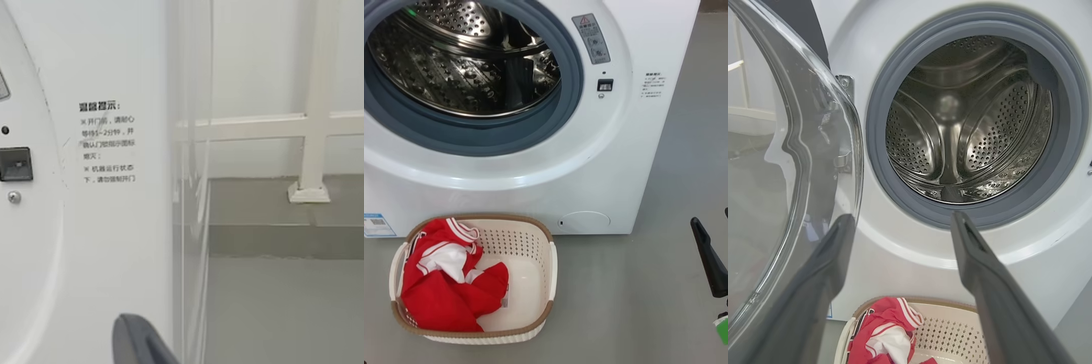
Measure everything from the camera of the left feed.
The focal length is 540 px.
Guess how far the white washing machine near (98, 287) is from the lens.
It's about 0.331 m away.
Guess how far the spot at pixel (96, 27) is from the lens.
It's about 0.276 m away.
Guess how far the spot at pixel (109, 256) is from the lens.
It's about 0.322 m away.
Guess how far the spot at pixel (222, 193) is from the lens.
It's about 1.219 m away.
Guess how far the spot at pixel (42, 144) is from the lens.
It's about 0.319 m away.
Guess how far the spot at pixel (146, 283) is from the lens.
It's about 0.326 m away.
